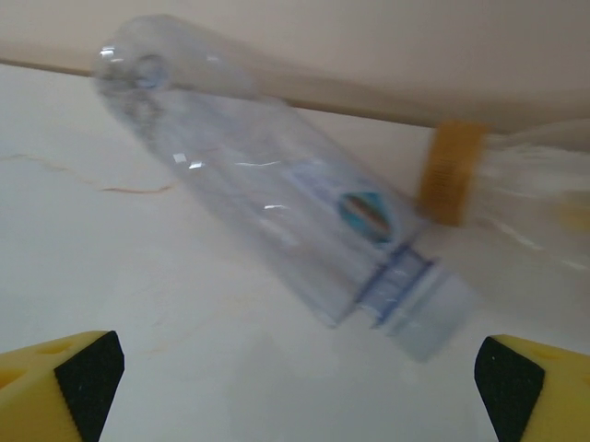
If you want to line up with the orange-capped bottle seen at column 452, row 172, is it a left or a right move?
right
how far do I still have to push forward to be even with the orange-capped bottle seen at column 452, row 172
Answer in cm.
6.0
